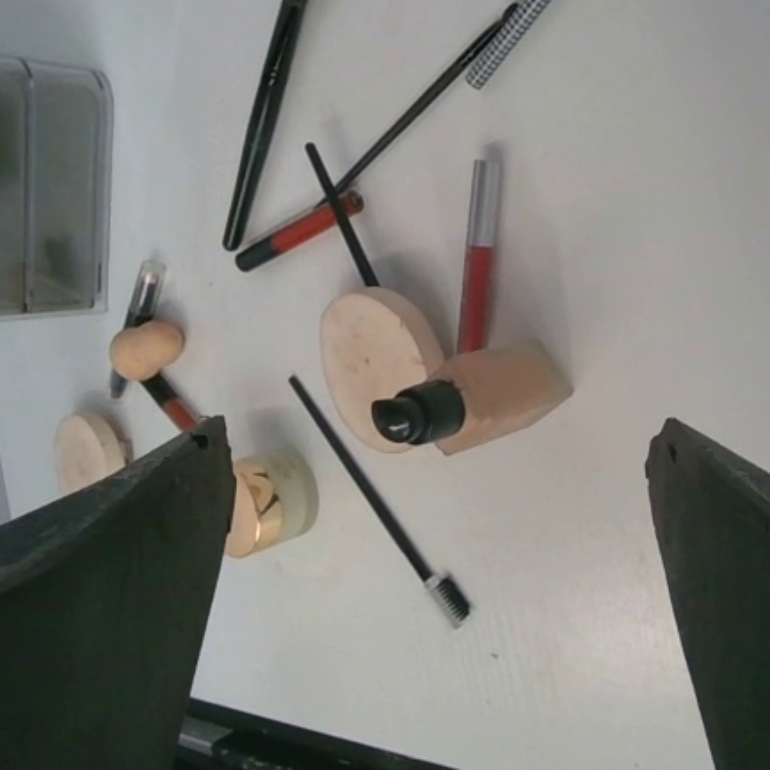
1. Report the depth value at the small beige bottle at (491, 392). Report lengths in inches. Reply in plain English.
In camera coordinates, the small beige bottle at (491, 392) has a depth of 12.3 inches.
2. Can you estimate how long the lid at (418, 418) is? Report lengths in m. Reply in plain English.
Measured along its longest side, the lid at (418, 418) is about 0.035 metres.
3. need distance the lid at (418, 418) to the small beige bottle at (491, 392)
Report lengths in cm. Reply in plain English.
Going straight from the lid at (418, 418) to the small beige bottle at (491, 392) covers 3.9 centimetres.
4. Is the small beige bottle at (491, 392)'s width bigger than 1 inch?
Yes.
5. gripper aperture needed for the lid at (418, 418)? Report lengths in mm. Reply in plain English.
The real width of the lid at (418, 418) is roughly 21 millimetres.
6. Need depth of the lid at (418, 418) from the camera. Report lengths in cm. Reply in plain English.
Along the camera's viewing axis, the lid at (418, 418) is 28.7 centimetres out.
